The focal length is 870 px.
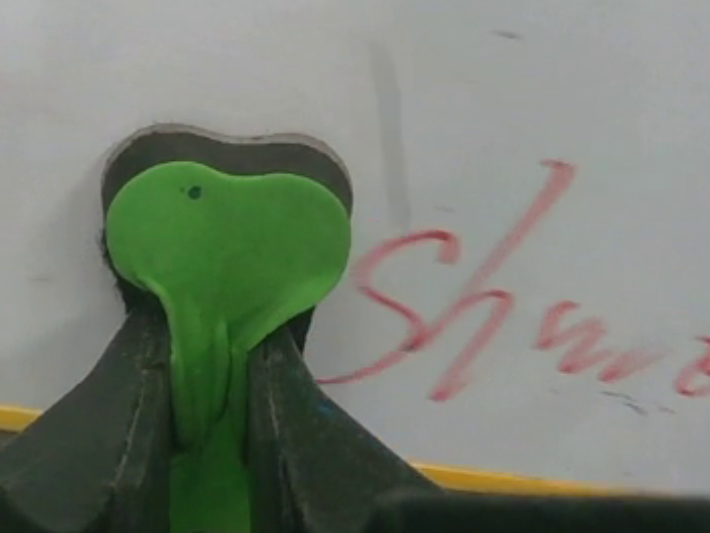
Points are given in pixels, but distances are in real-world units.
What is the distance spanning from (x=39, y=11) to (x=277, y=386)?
2.61 inches

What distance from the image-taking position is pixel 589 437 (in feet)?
0.619

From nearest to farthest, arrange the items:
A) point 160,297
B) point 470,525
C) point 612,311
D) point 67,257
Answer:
point 470,525
point 160,297
point 67,257
point 612,311

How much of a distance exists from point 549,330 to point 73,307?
0.290ft

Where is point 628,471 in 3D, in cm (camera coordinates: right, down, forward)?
(5.6, 4.3, 19.5)

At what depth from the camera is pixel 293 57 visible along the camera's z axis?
134 millimetres

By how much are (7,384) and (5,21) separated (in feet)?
0.230

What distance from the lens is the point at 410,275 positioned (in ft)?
0.523

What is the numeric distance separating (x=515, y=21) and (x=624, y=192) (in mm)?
38

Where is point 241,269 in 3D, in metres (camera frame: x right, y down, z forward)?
(-0.016, 0.000, 0.124)

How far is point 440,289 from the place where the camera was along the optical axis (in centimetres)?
16.2

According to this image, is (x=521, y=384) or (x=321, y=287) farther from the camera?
(x=521, y=384)

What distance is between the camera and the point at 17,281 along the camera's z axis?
14.8 centimetres

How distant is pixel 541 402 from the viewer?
18.1cm

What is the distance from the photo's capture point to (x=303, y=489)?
0.076 metres

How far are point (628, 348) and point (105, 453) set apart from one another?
0.120 metres

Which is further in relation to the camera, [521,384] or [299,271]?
[521,384]

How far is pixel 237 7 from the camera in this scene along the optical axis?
128 millimetres

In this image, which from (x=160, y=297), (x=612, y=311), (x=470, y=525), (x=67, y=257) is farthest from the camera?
(x=612, y=311)

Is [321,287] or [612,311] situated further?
[612,311]

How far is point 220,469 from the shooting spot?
0.442ft

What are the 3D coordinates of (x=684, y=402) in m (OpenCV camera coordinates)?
(0.065, 0.027, 0.188)

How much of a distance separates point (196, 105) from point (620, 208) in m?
0.076
